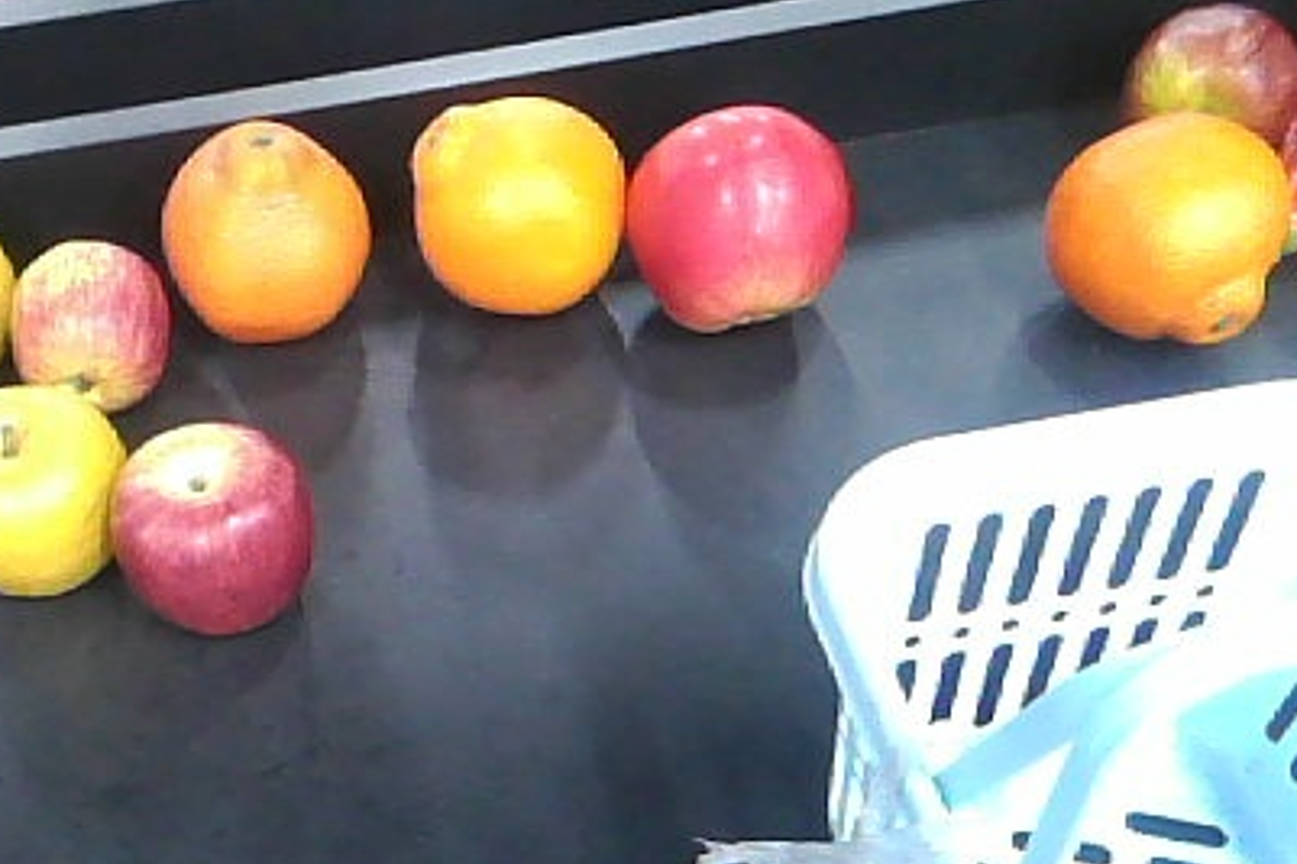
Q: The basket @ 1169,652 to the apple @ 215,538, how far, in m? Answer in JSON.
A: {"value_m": 0.352}
